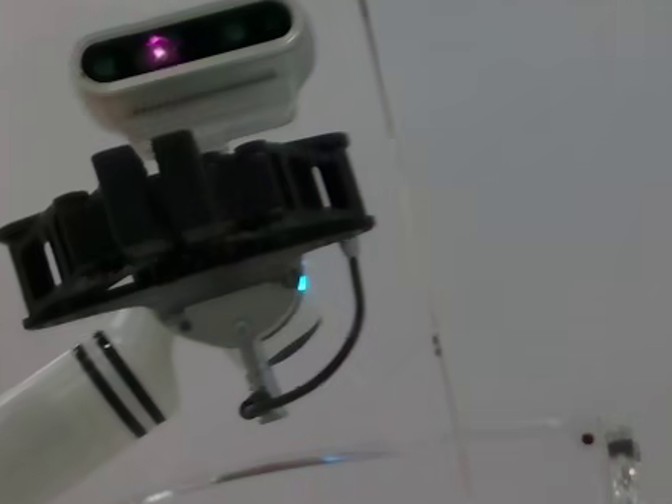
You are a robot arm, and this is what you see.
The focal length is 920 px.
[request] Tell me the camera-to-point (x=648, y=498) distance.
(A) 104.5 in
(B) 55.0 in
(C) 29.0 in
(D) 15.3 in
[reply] C
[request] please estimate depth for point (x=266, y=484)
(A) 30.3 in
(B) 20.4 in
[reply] A
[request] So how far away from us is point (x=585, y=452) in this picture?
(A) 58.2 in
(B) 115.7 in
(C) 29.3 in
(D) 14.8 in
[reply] C
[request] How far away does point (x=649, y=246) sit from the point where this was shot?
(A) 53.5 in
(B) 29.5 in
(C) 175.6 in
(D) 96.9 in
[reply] B
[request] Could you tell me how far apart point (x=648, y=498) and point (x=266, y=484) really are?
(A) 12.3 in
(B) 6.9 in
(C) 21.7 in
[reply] A
